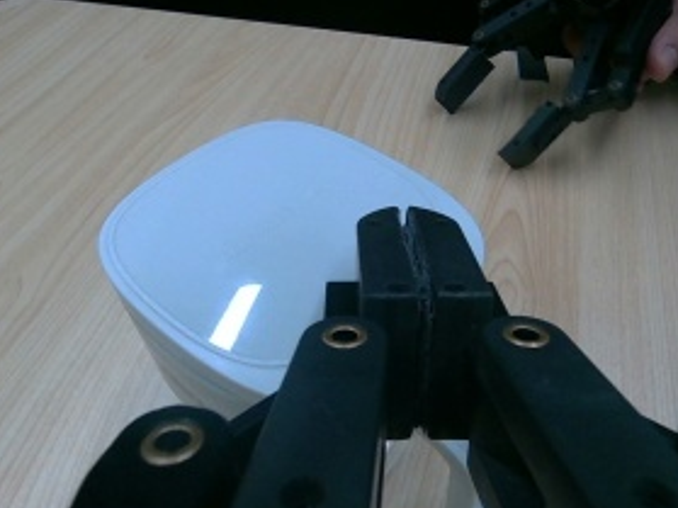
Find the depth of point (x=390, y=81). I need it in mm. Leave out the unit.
386
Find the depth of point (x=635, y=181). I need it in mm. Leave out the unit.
303
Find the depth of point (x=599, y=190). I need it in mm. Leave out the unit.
299
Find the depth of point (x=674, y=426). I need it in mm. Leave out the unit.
205
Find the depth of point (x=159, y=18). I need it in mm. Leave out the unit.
469
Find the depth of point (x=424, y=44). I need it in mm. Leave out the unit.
419
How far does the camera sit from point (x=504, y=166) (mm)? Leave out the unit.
317
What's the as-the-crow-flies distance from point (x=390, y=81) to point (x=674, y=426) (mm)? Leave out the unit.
284
